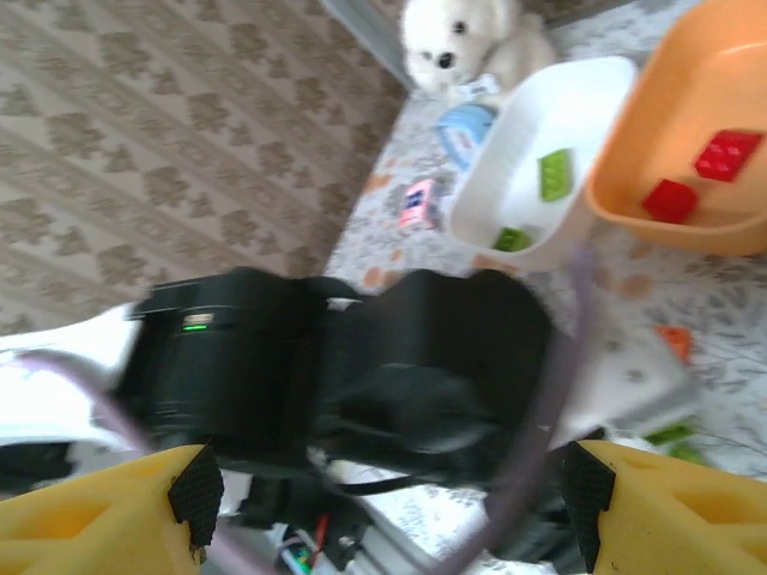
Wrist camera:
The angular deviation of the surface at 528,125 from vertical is 11 deg.
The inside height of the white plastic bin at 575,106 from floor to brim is 2.4 inches.
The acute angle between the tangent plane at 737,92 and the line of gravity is 89 deg.
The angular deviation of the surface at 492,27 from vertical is 4 deg.
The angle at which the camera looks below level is 36 deg.
